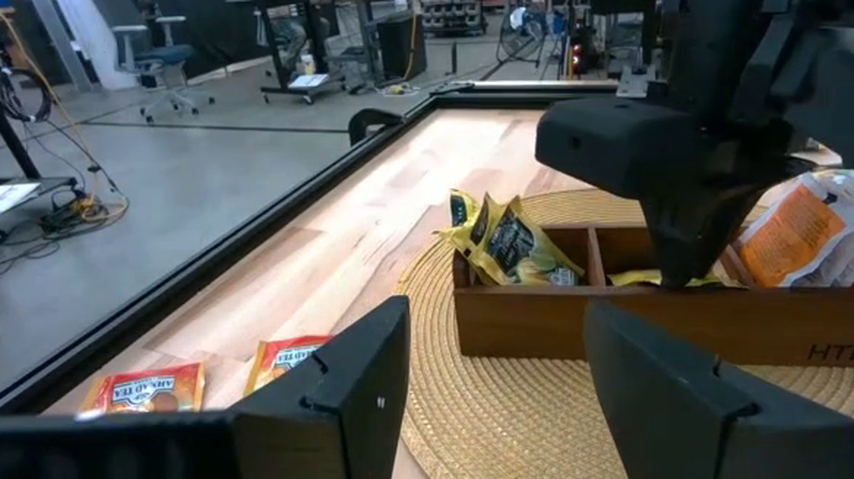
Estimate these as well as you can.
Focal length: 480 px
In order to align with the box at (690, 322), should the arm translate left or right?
right
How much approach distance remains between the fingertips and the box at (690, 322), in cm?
approximately 12.0 cm
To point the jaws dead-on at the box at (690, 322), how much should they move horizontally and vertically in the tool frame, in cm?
right 11.0 cm; down 7.1 cm
